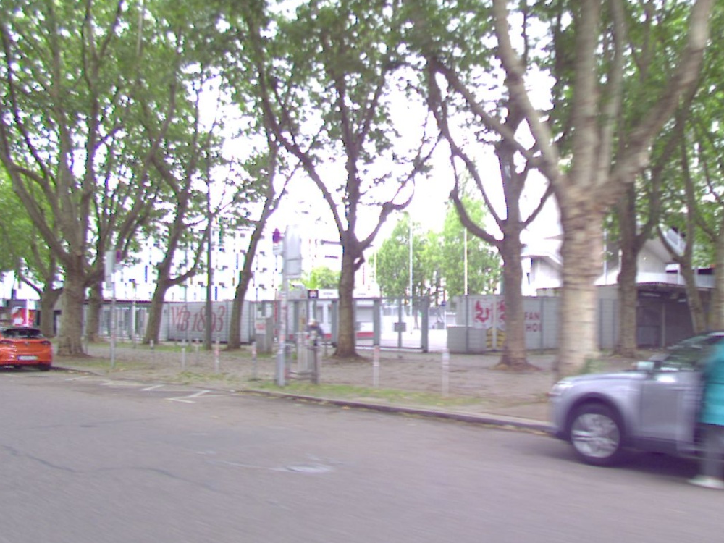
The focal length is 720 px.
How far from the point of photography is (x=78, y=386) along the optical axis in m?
19.2

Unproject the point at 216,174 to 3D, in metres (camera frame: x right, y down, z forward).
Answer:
(-8.27, -5.42, 43.76)

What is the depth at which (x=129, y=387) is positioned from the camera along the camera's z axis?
62.2 ft

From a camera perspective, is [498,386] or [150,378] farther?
[150,378]

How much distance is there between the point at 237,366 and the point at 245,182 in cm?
2103

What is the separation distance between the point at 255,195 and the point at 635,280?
41.2 m

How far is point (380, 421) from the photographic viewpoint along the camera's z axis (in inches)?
480

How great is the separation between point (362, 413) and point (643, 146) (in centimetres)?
673

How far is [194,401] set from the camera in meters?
15.4

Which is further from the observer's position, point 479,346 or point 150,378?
point 479,346

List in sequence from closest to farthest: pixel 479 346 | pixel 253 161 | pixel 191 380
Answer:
1. pixel 191 380
2. pixel 479 346
3. pixel 253 161

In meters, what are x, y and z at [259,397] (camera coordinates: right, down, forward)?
(-2.21, 2.70, 16.16)

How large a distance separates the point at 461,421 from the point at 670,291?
27562 millimetres

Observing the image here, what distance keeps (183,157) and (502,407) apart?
116 ft

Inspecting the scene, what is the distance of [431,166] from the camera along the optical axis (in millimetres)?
35684

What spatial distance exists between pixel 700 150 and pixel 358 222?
20.5 metres

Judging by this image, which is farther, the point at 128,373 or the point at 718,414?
the point at 128,373

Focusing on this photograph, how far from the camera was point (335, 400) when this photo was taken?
14.6 metres

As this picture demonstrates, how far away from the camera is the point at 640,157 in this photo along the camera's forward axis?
11.3m

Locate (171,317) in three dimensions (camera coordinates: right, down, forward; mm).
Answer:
(-12760, 3059, 51351)

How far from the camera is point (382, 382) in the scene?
19685 millimetres

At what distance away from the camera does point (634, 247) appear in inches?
2701

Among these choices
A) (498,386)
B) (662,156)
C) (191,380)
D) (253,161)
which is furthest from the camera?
(253,161)
